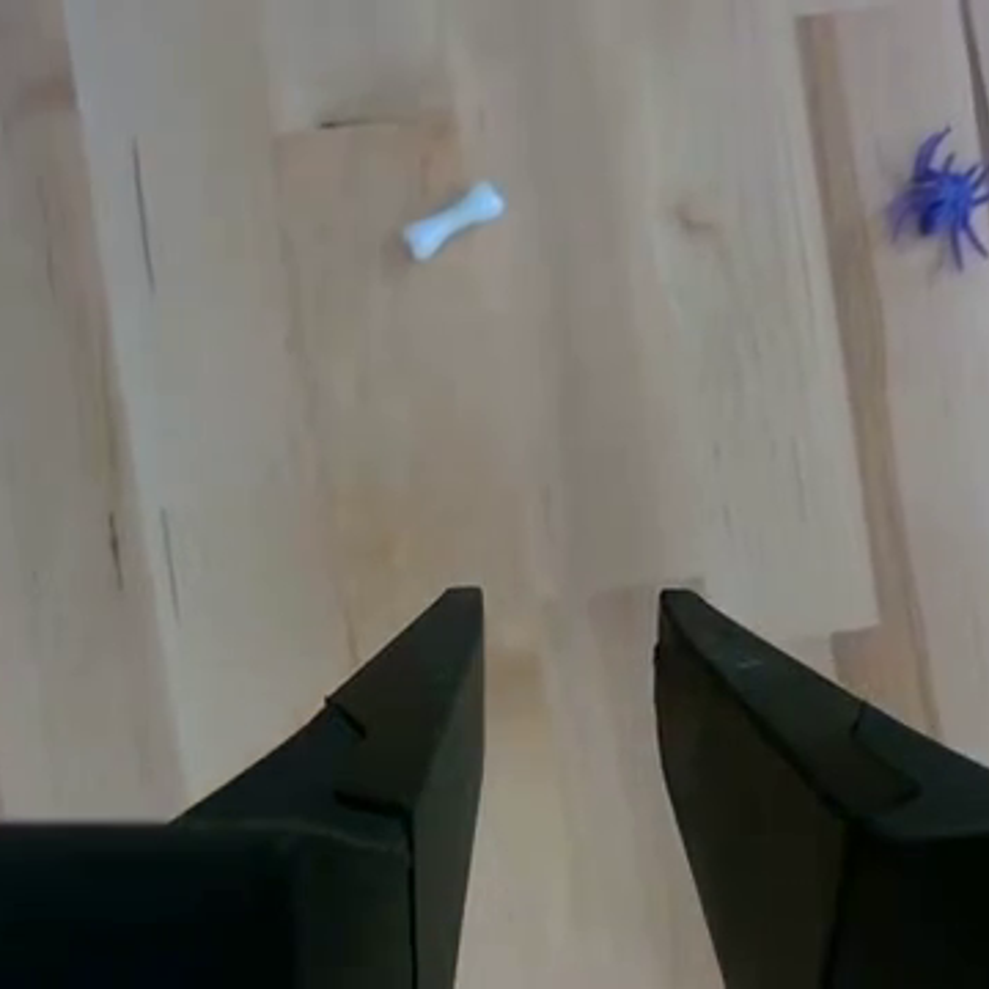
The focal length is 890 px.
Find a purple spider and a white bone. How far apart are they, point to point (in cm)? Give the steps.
Purple spider: at (943, 193), depth ≈ 22.3 cm
White bone: at (473, 210), depth ≈ 21.4 cm
Gap in the image plane ≈ 11.8 cm
Depth gap = 22.3 - 21.4 = 0.9 cm
Total distance = sqrt(gap in the image plane^2 + depth gap^2) = sqrt(11.8^2 + 0.9^2) = 11.8 cm
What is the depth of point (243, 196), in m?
0.214
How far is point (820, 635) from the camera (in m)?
0.224
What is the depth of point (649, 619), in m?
0.221
